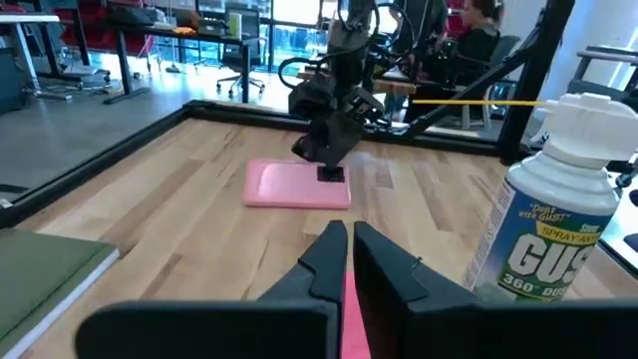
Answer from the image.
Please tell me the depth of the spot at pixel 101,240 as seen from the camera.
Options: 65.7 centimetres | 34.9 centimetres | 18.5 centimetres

34.9 centimetres

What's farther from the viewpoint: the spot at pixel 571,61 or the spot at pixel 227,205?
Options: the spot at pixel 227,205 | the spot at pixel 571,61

the spot at pixel 571,61

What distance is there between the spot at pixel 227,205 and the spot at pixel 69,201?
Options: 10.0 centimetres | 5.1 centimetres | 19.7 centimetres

19.7 centimetres

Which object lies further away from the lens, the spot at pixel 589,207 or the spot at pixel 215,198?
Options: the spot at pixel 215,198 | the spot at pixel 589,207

the spot at pixel 215,198

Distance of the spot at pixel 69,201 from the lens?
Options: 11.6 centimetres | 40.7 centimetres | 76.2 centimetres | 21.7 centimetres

40.7 centimetres

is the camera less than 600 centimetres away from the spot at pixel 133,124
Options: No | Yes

Yes

